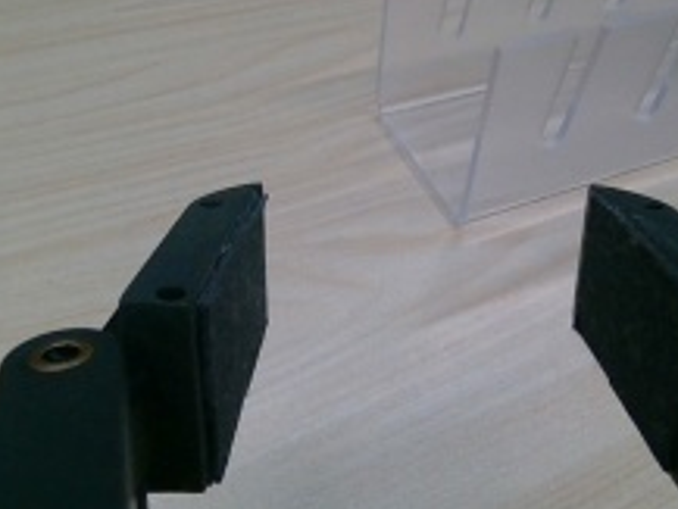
In this image, the depth of the rack at [657, 39] is roughly 8 in.
In this image, the depth of the point at [142, 85] is roughly 11 in.
In this image, the depth of the point at [495, 379] is roughly 7 in.
In this image, the depth of the point at [513, 7] is roughly 10 in.
In this image, the depth of the point at [413, 151] is roughly 10 in.
In this image, the depth of the point at [301, 251] is roughly 9 in.
The distance from the camera to the point at [676, 120] is 9 in.
The z-distance from the camera to the point at [588, 326] is 4 in.
